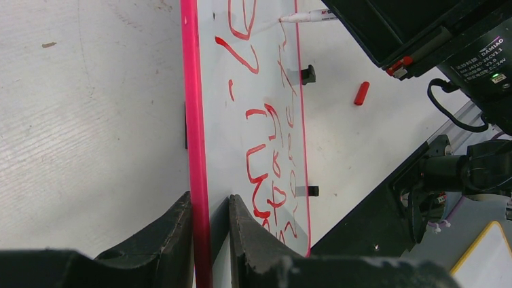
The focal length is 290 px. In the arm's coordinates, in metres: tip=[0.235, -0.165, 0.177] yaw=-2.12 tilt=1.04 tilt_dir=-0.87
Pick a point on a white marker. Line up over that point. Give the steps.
White marker: at (322, 15)
Spot straight below the gripper: (140, 193)
Offset right in the picture ≈ 0.123 m
Offset up in the picture ≈ 0.156 m
Picture right, in the arm's axes = (cos(yaw), sin(yaw)) = (cos(-2.12), sin(-2.12)) = (-0.522, -0.853)
Picture up, in the arm's axes = (-sin(yaw), cos(yaw)) = (0.853, -0.522)
Move = offset right × picture right + offset up × picture up = 0.123 × (-0.522, -0.853) + 0.156 × (0.853, -0.522) = (0.069, -0.186) m
Goal = tip + move = (0.235, -0.165) + (0.069, -0.186) = (0.304, -0.351) m
Length of the move = √(0.069² + (-0.186)²) = 0.198 m
Lined up already (within 0.02 m)? 0.198 ≥ 0.02, so no
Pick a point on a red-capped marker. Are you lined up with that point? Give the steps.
Red-capped marker: at (364, 86)
Spot straight below the gripper: (140, 193)
Offset right in the picture ≈ 0.336 m
Offset up in the picture ≈ 0.166 m
Picture right, in the arm's axes = (cos(yaw), sin(yaw)) = (cos(-2.12), sin(-2.12)) = (-0.522, -0.853)
Picture up, in the arm's axes = (-sin(yaw), cos(yaw)) = (0.853, -0.522)
Move = offset right × picture right + offset up × picture up = 0.336 × (-0.522, -0.853) + 0.166 × (0.853, -0.522) = (-0.034, -0.373) m
Goal = tip + move = (0.235, -0.165) + (-0.034, -0.373) = (0.201, -0.538) m
Length of the move = √((-0.034)² + (-0.373)²) = 0.375 m
Lined up (within 0.02 m)? 0.375 ≥ 0.02, so no
